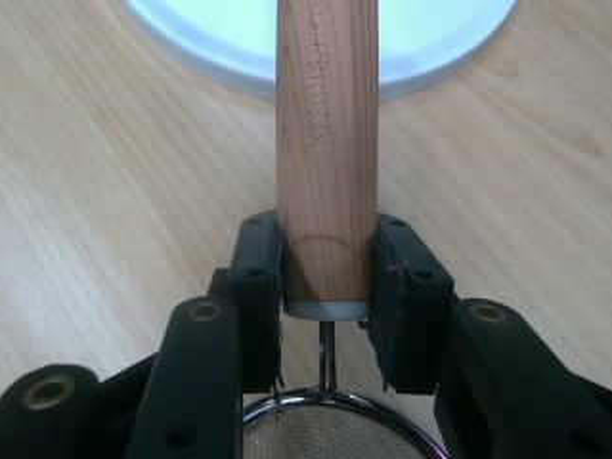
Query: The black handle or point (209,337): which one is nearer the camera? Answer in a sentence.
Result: There isn't a black handle in this view.
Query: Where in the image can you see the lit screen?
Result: I can't spot any lit screen.
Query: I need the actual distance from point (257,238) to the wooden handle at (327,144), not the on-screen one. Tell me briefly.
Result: approx 2.6 centimetres
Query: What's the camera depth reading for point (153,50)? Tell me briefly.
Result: Looks like 17.9 centimetres.
